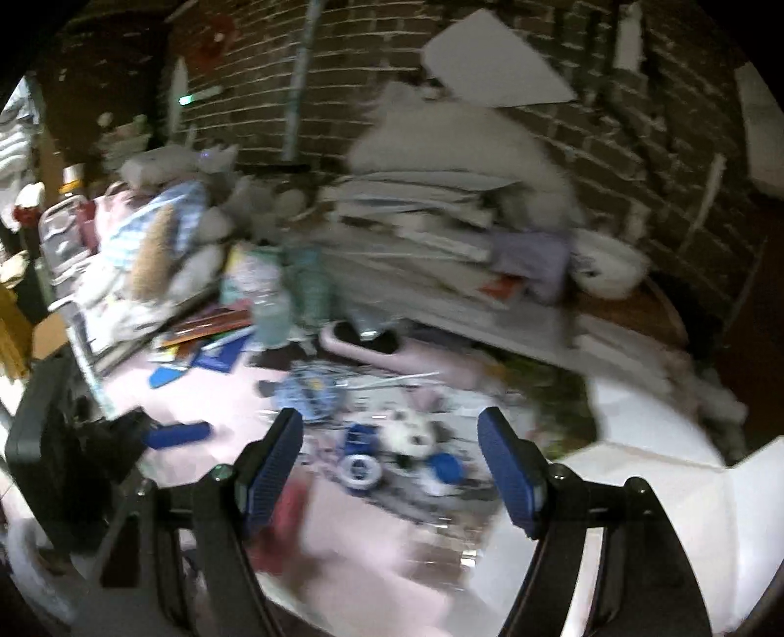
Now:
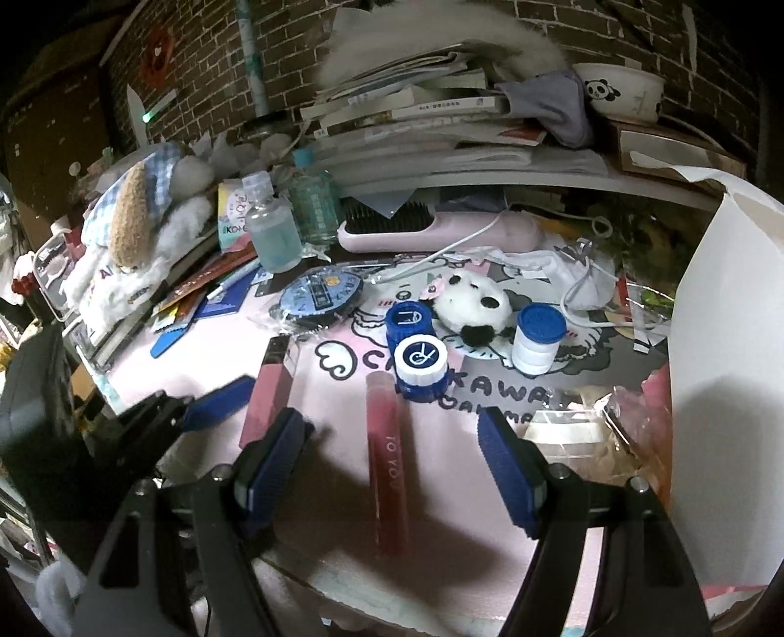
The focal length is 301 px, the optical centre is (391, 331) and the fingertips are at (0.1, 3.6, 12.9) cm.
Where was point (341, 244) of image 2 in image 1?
[324, 345]
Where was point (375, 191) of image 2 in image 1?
[363, 302]
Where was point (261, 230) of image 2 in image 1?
[262, 315]
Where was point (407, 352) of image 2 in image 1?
[350, 465]
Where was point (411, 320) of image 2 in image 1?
[359, 441]
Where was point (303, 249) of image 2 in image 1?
[292, 332]
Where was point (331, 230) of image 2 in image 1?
[319, 320]
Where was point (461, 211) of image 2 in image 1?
[426, 343]
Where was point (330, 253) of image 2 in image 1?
[314, 344]
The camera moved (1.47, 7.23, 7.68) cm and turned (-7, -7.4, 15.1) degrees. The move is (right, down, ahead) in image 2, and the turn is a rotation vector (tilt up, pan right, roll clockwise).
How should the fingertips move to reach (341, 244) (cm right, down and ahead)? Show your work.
In image 1: (324, 345)
Lens distortion: small
Corrected for the turn = (324, 345) rotated by (7, 7.4, -15.1) degrees = (365, 320)
Shift in y = 320 − 244 = 76 px
Pixels from centre = 320 − 331 = -11 px
Depth = (focal length × move down − pixels from centre × move ahead) ÷ shift = (301 × 7.23 − (-11) × 7.68) ÷ 76 = (2176.23 − (-84.48)) ÷ 76 = 2260.71 ÷ 76 = 29.7 cm
Right of the camera ≈ -5.1 cm
Down from the camera ≈ -9.0 cm
From the fingertips = (right, down, depth) − fingertips = (-5.1, -9.0, 29.7) − (0.1, 3.6, 12.9) = (-5.2, -12.6, 16.8) cm
Between the fingers? no
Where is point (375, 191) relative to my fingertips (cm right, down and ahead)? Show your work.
In image 1: (363, 302)
Lens distortion: too large to triangulate
Depth by eye ≈ 27.8 cm
Right of the camera ≈ -1.6 cm
Down from the camera ≈ -14.1 cm
From the fingertips = (right, down, depth) − fingertips = (-1.6, -14.1, 27.8) − (0.1, 3.6, 12.9) = (-1.7, -17.7, 14.9) cm
Between the fingers? no
